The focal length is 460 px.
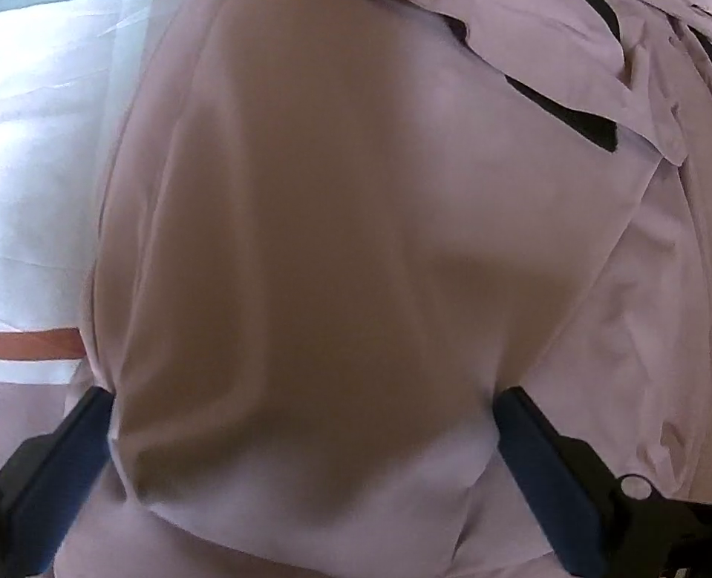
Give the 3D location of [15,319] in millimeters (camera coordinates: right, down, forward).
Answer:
(-115, 12, 124)

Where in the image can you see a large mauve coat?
(364, 206)

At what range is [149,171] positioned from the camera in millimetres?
105

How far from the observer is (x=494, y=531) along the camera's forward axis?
123mm

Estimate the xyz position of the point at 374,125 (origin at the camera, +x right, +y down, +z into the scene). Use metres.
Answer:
(0.006, -0.045, 0.122)

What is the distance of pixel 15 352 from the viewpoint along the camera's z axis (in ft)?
0.401

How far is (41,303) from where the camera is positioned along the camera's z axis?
12.7 cm

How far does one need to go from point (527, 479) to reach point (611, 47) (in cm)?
20.7

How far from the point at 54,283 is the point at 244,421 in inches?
3.42

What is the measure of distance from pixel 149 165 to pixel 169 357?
0.161ft

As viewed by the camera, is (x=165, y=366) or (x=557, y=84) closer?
(x=165, y=366)

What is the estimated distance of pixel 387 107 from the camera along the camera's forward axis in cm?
12.4

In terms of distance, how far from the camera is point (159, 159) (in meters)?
0.105

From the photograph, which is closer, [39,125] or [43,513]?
[43,513]

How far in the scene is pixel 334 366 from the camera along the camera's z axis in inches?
4.21

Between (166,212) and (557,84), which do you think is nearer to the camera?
(166,212)

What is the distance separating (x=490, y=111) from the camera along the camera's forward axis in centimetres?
13.8
